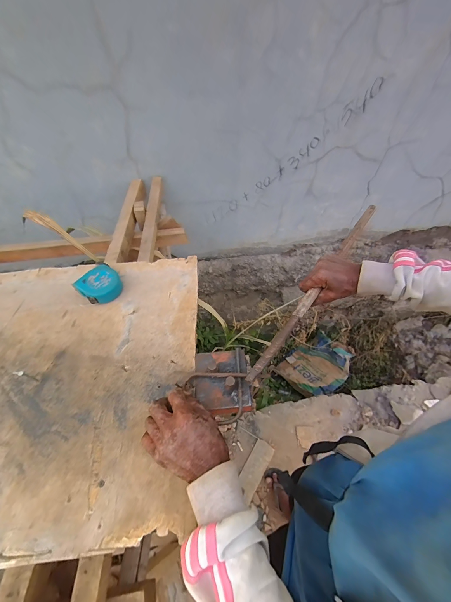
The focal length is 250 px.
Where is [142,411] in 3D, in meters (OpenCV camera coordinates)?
(-0.136, 0.181, 0.402)

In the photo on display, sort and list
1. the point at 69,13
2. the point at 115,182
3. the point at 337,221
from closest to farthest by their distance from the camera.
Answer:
1. the point at 69,13
2. the point at 115,182
3. the point at 337,221

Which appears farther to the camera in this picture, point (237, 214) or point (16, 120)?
point (237, 214)

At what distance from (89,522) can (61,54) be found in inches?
41.87

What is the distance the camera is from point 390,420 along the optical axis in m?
1.291

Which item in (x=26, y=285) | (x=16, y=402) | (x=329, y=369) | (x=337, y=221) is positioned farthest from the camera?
(x=329, y=369)

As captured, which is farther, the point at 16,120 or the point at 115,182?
the point at 115,182

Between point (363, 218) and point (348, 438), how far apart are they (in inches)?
20.20

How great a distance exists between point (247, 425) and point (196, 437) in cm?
108.4

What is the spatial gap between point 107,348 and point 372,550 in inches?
17.63

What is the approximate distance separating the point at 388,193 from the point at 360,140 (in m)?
0.385

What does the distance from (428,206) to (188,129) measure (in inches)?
55.16

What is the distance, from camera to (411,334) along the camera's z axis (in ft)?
7.108

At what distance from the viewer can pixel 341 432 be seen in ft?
4.113

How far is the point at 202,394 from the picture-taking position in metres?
0.412

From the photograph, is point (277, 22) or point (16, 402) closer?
point (16, 402)

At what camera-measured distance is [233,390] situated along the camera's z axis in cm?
41.0

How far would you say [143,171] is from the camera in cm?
98.0

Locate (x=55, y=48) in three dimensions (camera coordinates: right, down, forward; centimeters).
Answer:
(-45.8, -67.9, 66.1)

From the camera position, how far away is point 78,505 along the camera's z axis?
13.11 inches

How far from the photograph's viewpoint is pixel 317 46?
71.8cm

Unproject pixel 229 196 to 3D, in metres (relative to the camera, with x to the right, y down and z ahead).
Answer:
(0.017, -0.481, 1.130)

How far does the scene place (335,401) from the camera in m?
1.363
